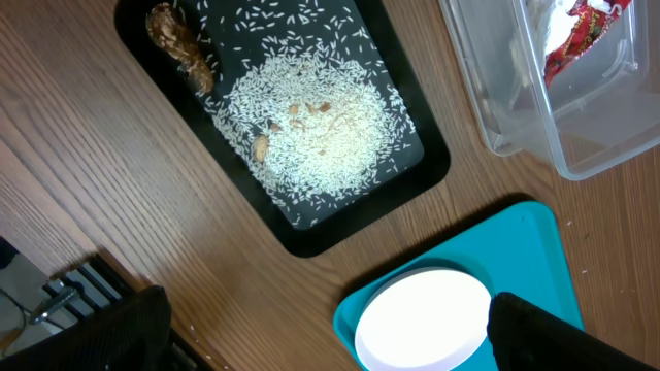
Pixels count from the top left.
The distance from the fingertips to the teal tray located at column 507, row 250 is forty-one centimetres.
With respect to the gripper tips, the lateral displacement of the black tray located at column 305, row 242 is three centimetres to the left.
